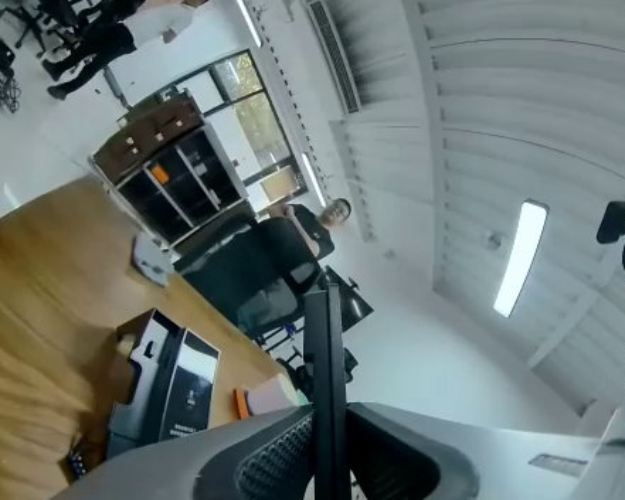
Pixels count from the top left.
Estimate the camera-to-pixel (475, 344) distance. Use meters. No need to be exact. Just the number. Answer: 2.0
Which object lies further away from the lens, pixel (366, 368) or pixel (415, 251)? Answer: pixel (415, 251)
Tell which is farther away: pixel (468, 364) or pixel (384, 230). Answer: pixel (384, 230)
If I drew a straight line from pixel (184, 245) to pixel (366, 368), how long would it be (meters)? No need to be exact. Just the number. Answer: 2.3
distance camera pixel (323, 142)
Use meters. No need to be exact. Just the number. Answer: 3.8
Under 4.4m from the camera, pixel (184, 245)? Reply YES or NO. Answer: YES.
